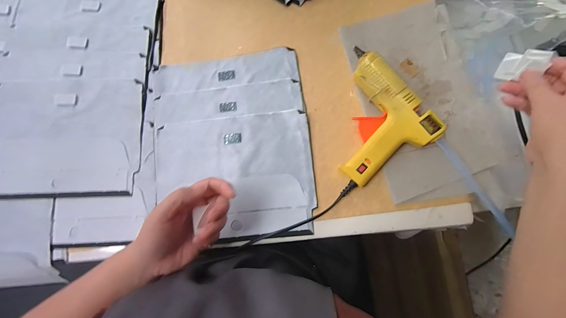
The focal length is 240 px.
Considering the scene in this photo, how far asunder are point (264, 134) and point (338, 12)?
10.12 inches

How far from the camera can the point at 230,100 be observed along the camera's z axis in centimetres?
41.0

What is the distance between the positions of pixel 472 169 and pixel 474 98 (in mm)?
118

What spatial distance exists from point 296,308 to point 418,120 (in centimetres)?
29.7

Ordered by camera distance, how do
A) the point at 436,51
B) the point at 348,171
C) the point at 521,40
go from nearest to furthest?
the point at 348,171 → the point at 436,51 → the point at 521,40

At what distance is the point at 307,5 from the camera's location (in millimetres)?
432

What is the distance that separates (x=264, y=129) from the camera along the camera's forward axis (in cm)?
39.4

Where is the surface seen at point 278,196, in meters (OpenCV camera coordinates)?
(-0.006, 0.059, 0.377)

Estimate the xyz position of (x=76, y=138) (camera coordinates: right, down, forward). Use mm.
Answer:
(-341, -34, 394)

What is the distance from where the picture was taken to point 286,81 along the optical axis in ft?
1.336

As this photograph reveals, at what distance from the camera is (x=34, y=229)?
36.8cm

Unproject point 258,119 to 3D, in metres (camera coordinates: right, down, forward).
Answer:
(-0.040, -0.065, 0.397)

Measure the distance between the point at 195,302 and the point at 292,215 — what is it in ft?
0.585

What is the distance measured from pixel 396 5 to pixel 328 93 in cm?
20.1

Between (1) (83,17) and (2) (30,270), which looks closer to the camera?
(2) (30,270)

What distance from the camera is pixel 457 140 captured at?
0.380 metres

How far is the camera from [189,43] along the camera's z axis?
0.431 meters

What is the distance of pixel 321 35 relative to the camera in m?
0.419

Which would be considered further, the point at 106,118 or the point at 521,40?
the point at 521,40

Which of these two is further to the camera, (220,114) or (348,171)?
(220,114)

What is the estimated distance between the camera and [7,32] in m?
0.424

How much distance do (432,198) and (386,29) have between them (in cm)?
29.0

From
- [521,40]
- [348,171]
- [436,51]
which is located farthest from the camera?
[521,40]
